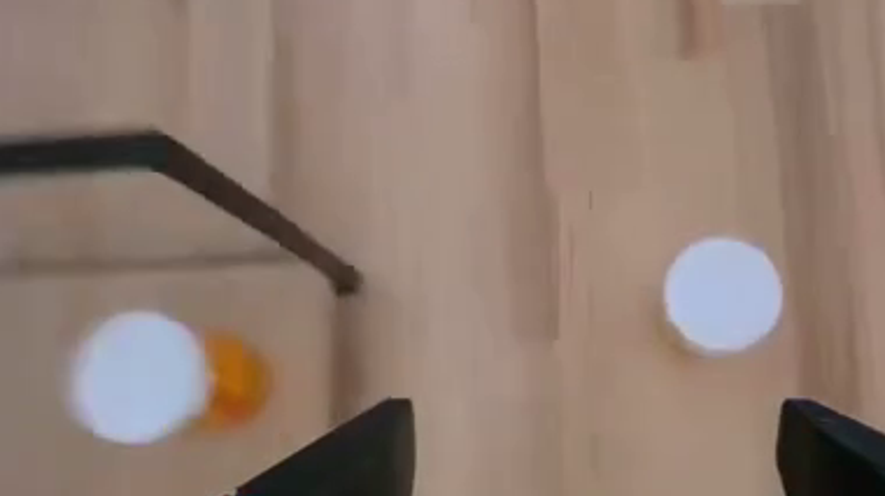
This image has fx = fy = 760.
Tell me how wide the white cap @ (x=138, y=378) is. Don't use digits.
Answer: five centimetres
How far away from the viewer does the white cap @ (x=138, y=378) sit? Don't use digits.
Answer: twenty-six centimetres
